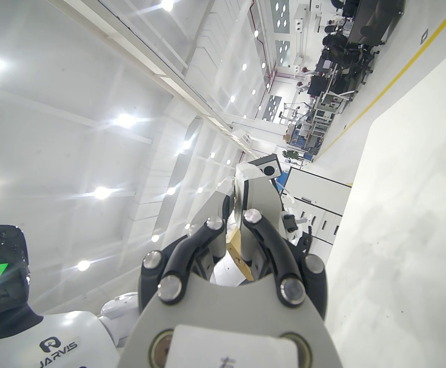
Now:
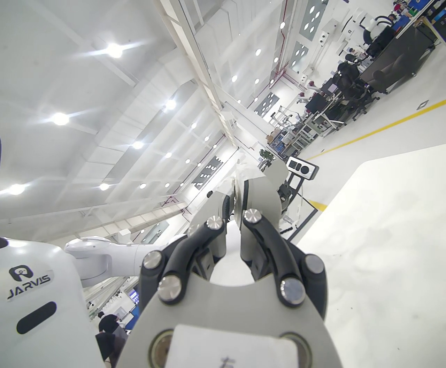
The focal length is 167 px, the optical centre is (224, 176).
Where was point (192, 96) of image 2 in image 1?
[202, 130]
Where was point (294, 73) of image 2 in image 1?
[286, 68]
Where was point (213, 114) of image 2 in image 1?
[226, 137]
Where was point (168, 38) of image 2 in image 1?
[163, 94]
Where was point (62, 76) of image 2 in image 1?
[93, 159]
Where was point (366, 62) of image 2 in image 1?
[348, 25]
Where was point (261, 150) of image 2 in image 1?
[283, 152]
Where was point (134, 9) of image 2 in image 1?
[128, 84]
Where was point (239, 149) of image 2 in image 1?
hidden
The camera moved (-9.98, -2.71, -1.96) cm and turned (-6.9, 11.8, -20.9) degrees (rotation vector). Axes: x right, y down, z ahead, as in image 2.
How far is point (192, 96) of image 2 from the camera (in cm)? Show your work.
Match in image 1: (202, 130)
Lens distortion: small
Without the rotation = (202, 130) rotated by (6.9, -11.8, 20.9) degrees = (188, 94)
Parallax in x = 188 - 192 = -4 px, too small to triangulate
Depth by eye ~ 407.4 cm
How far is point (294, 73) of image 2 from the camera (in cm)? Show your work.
Match in image 1: (286, 68)
Lens distortion: small
Without the rotation = (286, 68) rotated by (6.9, -11.8, 20.9) degrees = (290, 72)
Parallax in x = 290 - 294 = -4 px, too small to triangulate
Depth by eye ~ 628.4 cm
